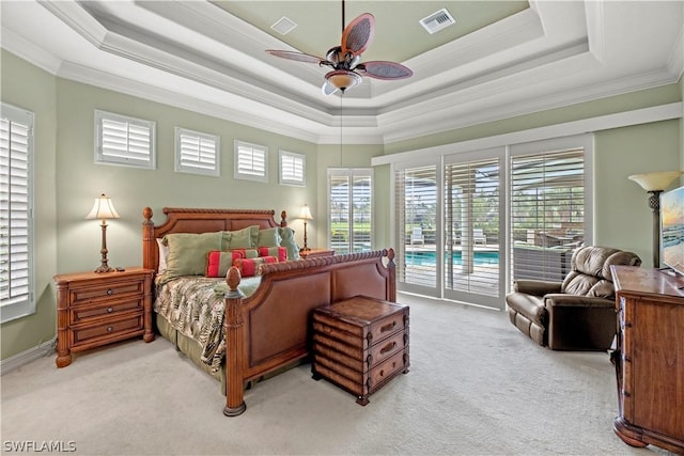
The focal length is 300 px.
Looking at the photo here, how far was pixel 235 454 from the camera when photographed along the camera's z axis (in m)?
1.69

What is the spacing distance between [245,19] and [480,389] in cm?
401

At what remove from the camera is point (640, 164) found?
3.29m

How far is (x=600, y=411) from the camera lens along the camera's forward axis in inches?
80.2

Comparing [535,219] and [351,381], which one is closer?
[351,381]

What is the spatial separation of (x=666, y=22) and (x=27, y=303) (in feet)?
19.5

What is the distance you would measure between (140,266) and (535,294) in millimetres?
4731

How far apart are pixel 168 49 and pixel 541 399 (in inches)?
182

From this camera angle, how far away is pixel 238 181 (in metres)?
4.57

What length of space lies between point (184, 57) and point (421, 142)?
361 centimetres

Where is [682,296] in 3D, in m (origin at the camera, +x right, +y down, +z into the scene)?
(1.84, 0.37, 1.62)

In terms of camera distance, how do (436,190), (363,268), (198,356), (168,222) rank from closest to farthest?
(198,356), (363,268), (168,222), (436,190)

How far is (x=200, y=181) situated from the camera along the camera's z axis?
13.6 ft

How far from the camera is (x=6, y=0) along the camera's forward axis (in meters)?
2.19

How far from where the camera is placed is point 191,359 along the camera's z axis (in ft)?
9.08

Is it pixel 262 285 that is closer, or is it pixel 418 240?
pixel 262 285

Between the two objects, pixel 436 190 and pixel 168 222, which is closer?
pixel 168 222

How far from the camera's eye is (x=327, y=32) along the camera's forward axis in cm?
326

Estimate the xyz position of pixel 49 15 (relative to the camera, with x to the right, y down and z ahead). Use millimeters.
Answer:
(-2286, -1663, 2346)

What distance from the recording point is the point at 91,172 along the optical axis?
10.6 ft

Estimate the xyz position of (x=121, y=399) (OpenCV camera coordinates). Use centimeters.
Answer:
(-162, 126, 221)

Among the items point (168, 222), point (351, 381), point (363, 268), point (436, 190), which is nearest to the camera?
point (351, 381)

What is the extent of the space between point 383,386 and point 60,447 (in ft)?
6.71
